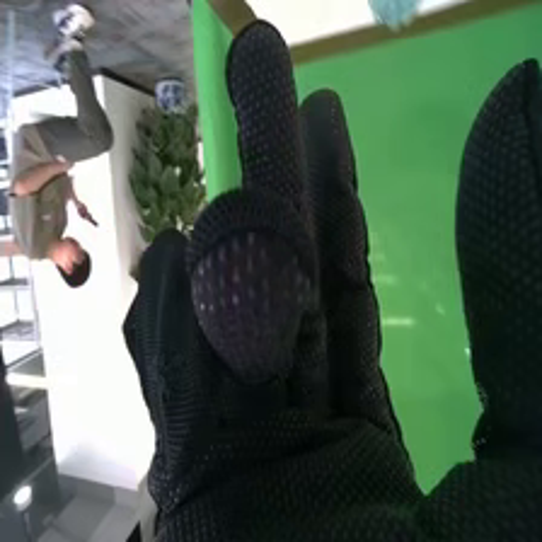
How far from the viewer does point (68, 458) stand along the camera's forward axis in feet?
9.459

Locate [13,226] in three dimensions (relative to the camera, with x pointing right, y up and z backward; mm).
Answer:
(-1785, 165, -1859)

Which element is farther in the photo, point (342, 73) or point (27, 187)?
point (27, 187)

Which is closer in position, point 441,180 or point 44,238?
point 441,180

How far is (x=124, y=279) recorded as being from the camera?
263.8cm

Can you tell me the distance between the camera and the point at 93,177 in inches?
99.77

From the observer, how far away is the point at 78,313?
2693 mm

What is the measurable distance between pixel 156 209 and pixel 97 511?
1840 mm

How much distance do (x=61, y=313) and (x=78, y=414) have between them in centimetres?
61.8

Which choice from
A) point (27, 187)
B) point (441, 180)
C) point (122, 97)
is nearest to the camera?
point (441, 180)

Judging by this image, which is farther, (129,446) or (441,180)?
(129,446)

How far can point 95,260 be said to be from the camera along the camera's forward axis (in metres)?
2.611

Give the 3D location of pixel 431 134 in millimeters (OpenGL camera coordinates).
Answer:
(570, 274, -978)

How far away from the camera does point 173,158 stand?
2.731m

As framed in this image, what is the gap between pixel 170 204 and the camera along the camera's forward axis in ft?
8.994

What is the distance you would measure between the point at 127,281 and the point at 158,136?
2.823 ft

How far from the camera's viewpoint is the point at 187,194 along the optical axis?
275.9 cm

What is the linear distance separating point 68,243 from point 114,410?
109.2 cm

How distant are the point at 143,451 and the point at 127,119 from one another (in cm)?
185.8

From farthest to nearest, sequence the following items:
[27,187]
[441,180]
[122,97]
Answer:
1. [122,97]
2. [27,187]
3. [441,180]

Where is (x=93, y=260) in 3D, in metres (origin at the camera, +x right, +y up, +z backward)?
(-1.739, 0.049, -2.612)

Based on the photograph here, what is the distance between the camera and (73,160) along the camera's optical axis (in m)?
1.939

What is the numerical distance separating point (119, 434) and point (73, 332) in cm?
73.7
